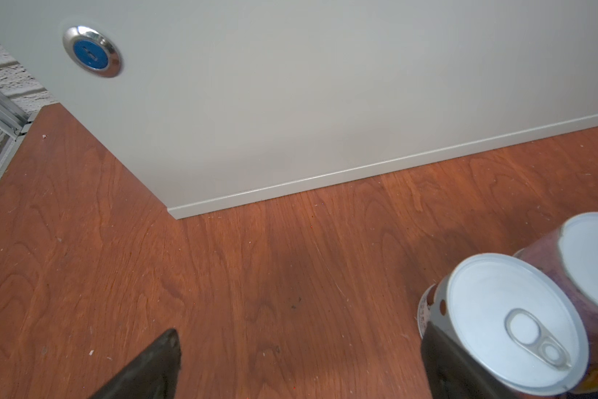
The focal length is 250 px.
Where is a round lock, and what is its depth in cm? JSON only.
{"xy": [91, 50], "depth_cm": 14.1}
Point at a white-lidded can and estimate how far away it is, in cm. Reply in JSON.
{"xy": [500, 308], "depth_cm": 15.6}
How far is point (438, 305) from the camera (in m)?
0.17
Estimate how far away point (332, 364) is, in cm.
20.1
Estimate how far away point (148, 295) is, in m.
0.25
